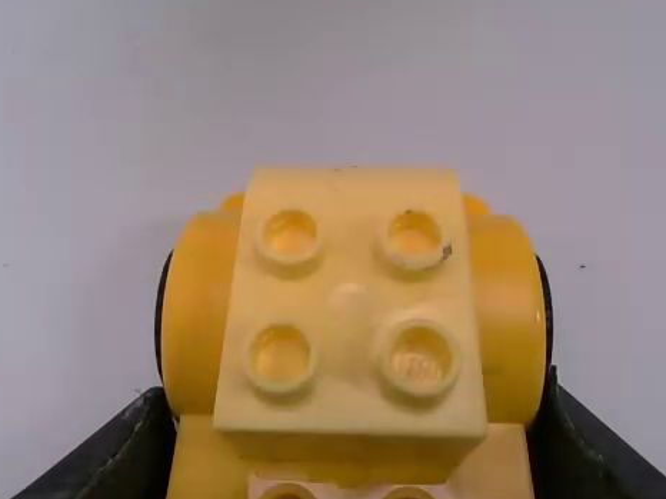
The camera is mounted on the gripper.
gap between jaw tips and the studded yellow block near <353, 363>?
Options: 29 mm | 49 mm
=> 29 mm
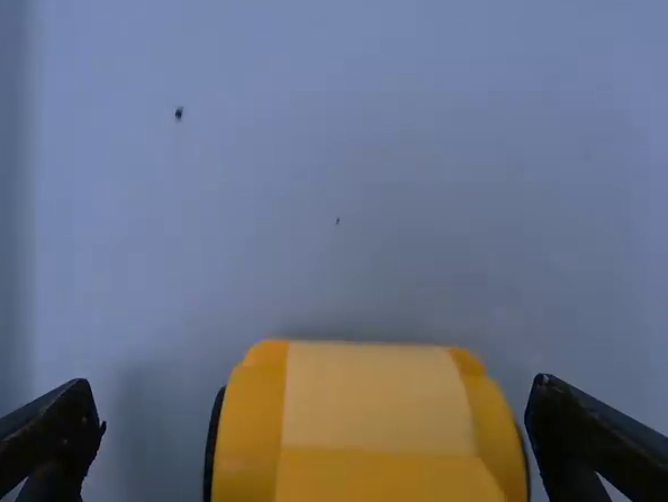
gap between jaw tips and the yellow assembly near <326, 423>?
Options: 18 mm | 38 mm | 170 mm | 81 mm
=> 18 mm
